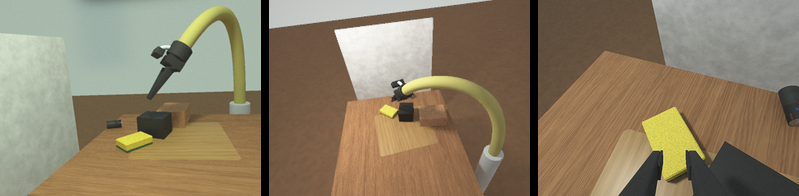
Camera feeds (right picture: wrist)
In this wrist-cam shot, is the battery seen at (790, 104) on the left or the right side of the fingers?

Pretty sure it's right.

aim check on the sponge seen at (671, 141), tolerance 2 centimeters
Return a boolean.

false

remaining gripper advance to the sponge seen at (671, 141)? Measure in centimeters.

Close to 12.7 centimeters.

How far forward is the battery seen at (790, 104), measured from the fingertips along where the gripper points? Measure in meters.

About 0.145 meters along the axis.

